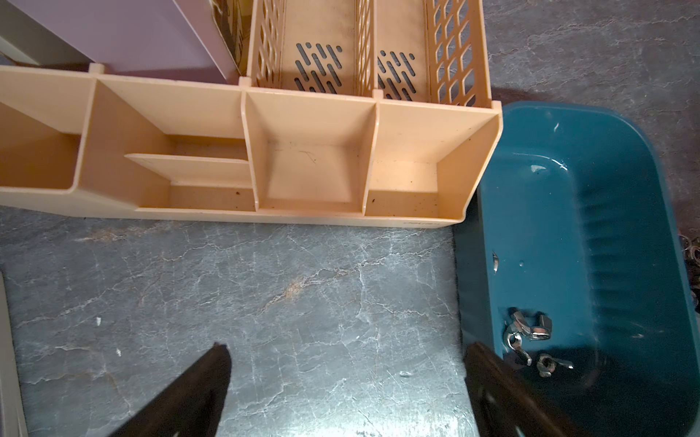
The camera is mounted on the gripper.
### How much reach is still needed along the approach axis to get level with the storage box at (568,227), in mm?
166mm

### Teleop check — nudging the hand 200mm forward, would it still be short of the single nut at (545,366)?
no

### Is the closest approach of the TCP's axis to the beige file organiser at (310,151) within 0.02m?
no

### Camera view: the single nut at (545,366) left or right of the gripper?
right

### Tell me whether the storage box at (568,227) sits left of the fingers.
no

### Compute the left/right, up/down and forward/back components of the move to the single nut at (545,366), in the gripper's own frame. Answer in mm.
186mm to the right, 133mm down, 83mm forward

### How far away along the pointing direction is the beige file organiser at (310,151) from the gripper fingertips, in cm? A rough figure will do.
14cm

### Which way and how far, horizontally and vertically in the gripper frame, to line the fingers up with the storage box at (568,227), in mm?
235mm to the right, 39mm down

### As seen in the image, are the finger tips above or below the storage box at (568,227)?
below

